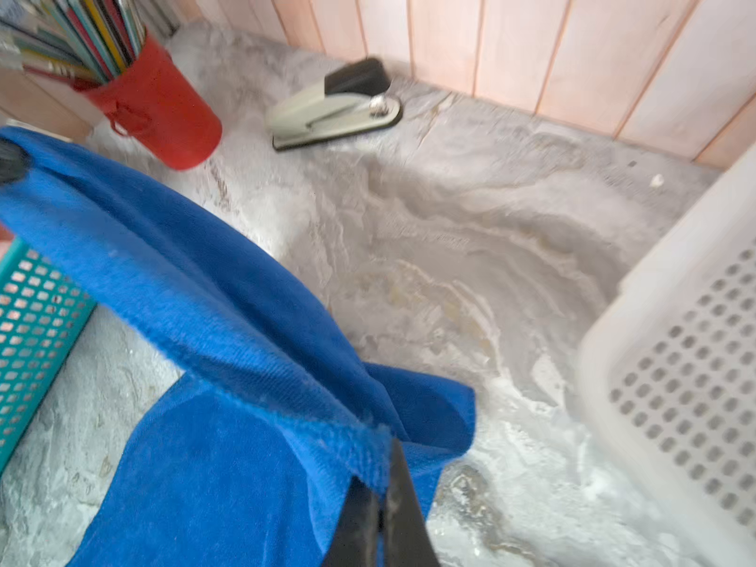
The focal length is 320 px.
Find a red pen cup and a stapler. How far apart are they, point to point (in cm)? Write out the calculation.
Red pen cup: pixel (149, 101), depth ≈ 33.0 cm
Stapler: pixel (344, 107), depth ≈ 33.5 cm
Offset across the image ≈ 20.2 cm
Depth offset = 33.5 - 33.0 = 0.5 cm
Distance = √(offset across the image² + depth offset²) = √(20.2² + 0.5²) = 20.2 cm
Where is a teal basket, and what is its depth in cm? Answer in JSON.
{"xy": [10, 341], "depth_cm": 29.3}
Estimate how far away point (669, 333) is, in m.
0.235
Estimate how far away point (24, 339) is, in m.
0.303
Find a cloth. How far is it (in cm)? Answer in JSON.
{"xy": [259, 473], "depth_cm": 26.5}
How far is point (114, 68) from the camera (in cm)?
30.6
